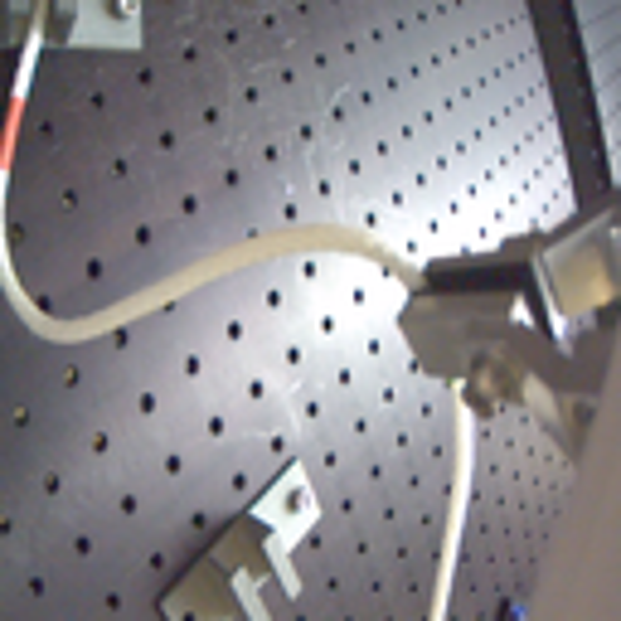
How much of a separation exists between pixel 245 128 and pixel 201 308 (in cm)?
6.9

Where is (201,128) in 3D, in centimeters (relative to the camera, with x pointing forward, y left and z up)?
(22.9, 5.3, 6.5)

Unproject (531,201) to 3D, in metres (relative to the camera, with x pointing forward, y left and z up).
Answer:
(0.394, -0.179, 0.071)

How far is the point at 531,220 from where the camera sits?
39.9 cm

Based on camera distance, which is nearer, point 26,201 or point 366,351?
point 26,201

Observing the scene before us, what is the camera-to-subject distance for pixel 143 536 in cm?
21.4

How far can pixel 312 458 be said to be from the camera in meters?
0.27

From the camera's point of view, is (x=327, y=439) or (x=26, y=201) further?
(x=327, y=439)

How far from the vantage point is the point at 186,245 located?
0.742 feet

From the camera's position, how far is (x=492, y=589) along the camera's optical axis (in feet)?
1.22

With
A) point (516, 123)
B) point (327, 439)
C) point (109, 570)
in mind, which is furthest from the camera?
point (516, 123)

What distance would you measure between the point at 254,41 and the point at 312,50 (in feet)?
0.12

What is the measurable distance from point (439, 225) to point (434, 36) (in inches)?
3.93

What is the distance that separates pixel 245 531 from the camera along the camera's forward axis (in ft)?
0.78

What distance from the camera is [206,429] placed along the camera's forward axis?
233 mm

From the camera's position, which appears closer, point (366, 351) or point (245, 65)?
point (245, 65)

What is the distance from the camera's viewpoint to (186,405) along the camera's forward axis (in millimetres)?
227

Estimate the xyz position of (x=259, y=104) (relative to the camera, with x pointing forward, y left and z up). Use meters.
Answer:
(0.246, 0.028, 0.079)

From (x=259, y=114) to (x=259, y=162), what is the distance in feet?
0.06

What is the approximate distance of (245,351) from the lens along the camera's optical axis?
0.24 m

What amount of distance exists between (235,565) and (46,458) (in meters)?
0.10

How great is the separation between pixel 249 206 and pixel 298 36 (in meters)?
0.08

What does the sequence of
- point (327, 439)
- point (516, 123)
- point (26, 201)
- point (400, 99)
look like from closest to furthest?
point (26, 201) → point (327, 439) → point (400, 99) → point (516, 123)
